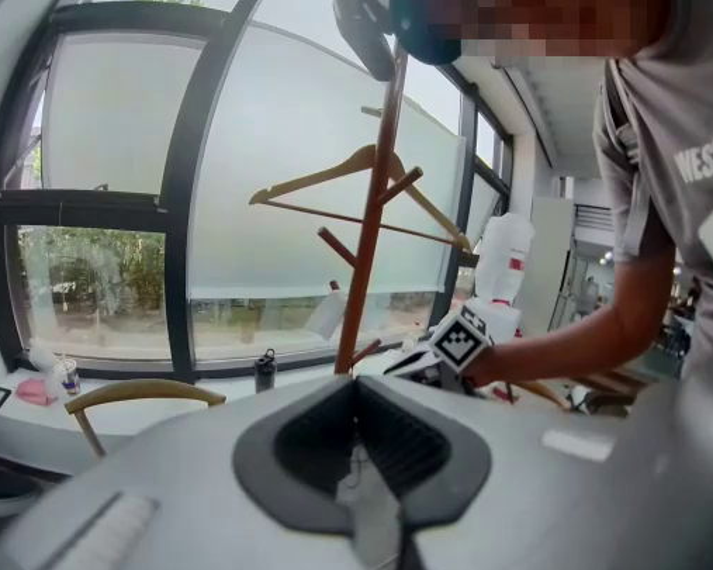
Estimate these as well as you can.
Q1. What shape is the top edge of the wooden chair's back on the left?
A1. It is a curved arc.

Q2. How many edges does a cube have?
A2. A cube has twelve edges.

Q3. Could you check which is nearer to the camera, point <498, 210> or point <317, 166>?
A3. Point <317, 166>

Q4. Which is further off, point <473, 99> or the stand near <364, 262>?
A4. Point <473, 99>

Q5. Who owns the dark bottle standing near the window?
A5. I can't tell from the photo who owns the bottle.

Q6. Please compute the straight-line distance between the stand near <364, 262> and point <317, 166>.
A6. 29.6 inches

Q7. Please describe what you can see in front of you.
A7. A wooden hanger hangs on a reddish-brown coat rack in front of large dark-framed windows, with a person in a grey shirt reaching in on the right and a chair, a bottle and other items nearby.

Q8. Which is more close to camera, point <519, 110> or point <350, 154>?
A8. Point <350, 154>

